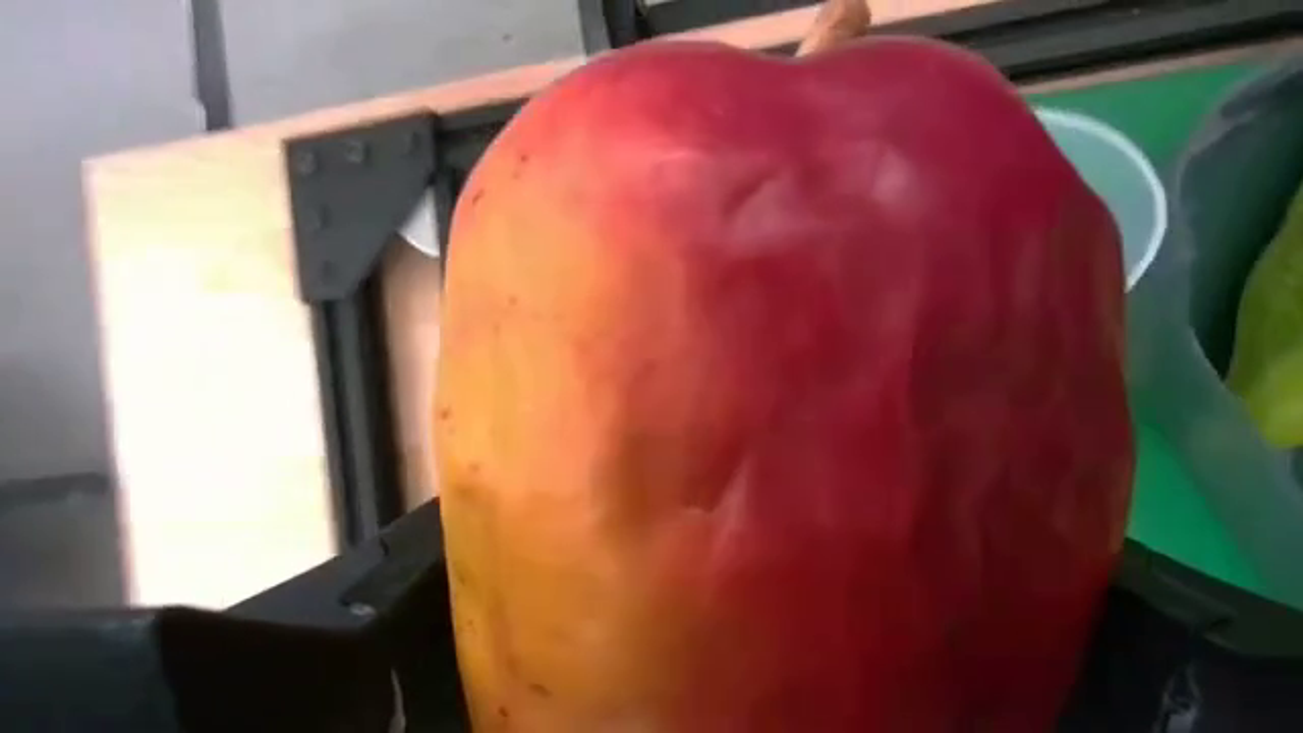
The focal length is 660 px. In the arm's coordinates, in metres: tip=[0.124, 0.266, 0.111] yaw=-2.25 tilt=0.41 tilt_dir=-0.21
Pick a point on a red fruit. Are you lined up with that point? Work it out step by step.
Red fruit: pixel (784, 387)
Where the gripper would land: (717, 486)
Gap right in the picture ≈ 0.011 m
Gap up in the picture ≈ 0.017 m
Picture right, in the arm's axes = (cos(yaw), sin(yaw)) = (cos(-2.25), sin(-2.25)) = (-0.628, -0.778)
Picture up, in the arm's axes = (-sin(yaw), cos(yaw)) = (0.778, -0.628)
Move = gap right × picture right + gap up × picture up = 0.011 × (-0.628, -0.778) + 0.017 × (0.778, -0.628) = (0.006, -0.019) m
Goal = tip + move = (0.124, 0.266) + (0.006, -0.019) = (0.130, 0.247) m
Distance to move = √(0.006² + (-0.019)²) = 0.01992 m
Lined up (within 0.02 m)? 0.01992 < 0.02, so yes
